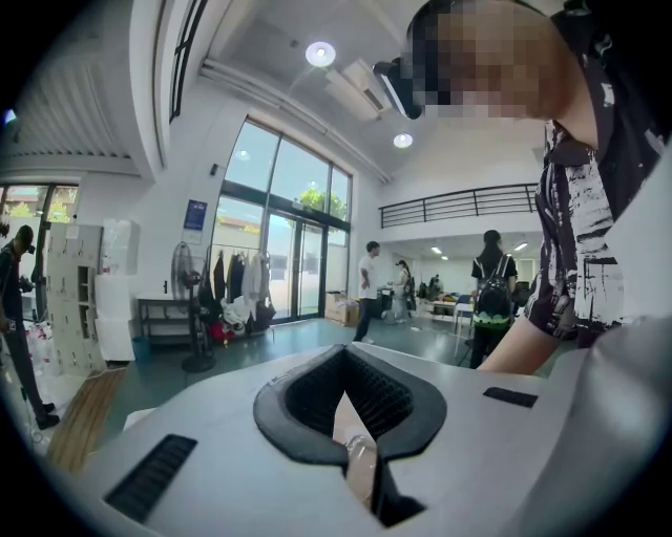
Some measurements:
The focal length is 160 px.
the surface at (221, 151) camera range: 2.05m.
less depth (the surface at (204, 342) vs the surface at (401, 128)): The surface at (204, 342).
extra camera distance the surface at (447, 252) compared to the surface at (434, 317): 1.67m.
